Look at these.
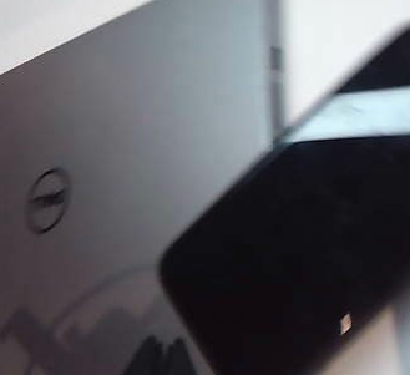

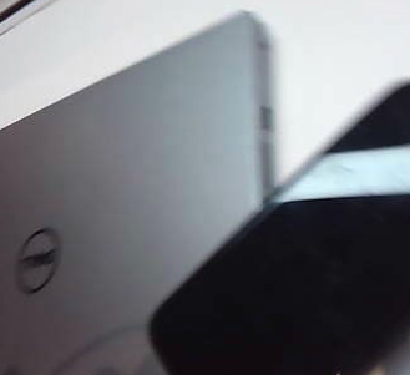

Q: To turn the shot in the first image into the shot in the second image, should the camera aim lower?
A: No.
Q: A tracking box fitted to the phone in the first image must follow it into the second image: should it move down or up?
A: Down.
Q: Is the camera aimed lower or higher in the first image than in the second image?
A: Lower.
